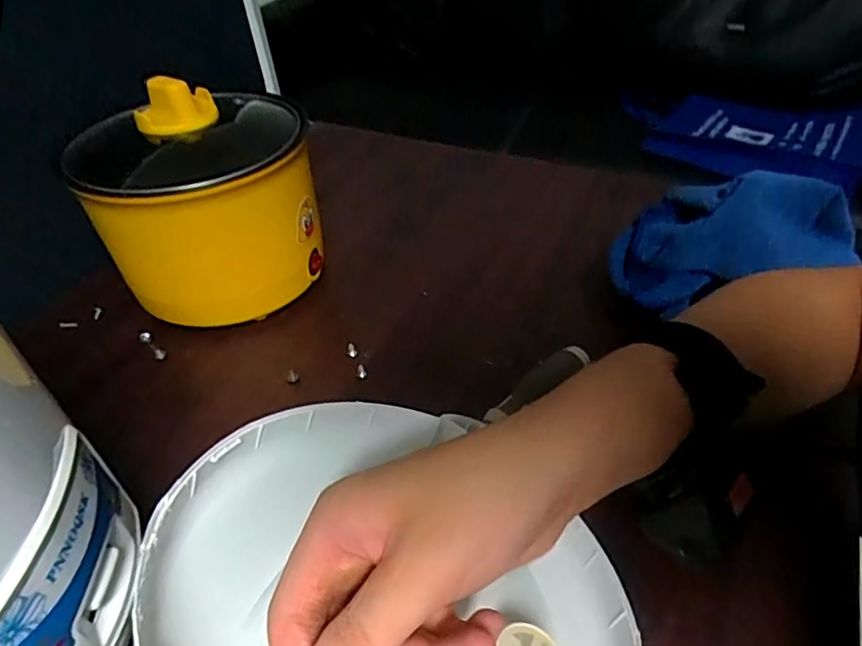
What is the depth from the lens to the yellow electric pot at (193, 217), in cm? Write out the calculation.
Edge pixels: (63, 178), (313, 178)
Real size across the view ≈ 19.2 cm
Size in the image = 313 - 63 = 250 px
Focal length ≈ 580 px
Depth = focal length × real size / size in the image = 580 × 19.2 / 250 = 44.5 cm
